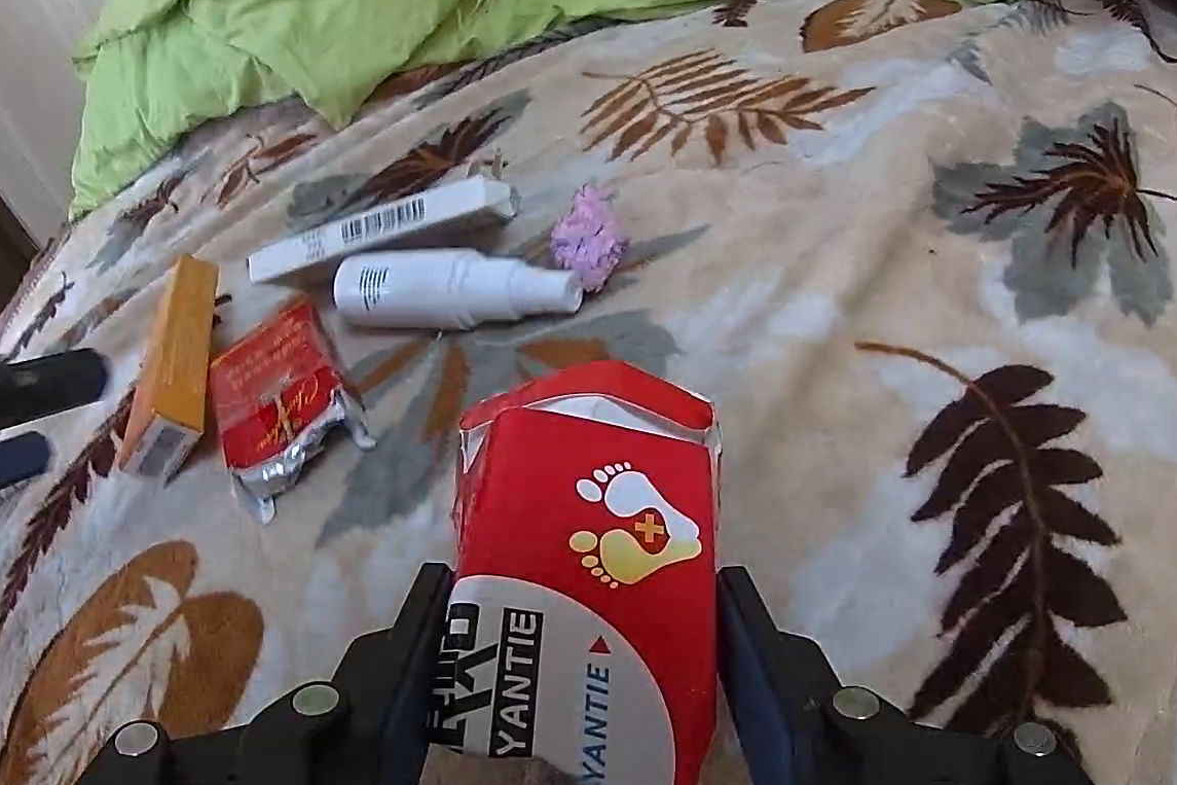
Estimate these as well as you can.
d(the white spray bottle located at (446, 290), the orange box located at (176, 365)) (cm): 12.0
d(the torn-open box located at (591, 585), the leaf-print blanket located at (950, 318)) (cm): 14.5
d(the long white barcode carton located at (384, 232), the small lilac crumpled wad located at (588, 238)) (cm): 8.0
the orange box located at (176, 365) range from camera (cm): 22.0
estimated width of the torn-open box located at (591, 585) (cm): 4.4
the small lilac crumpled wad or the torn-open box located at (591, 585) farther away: small lilac crumpled wad
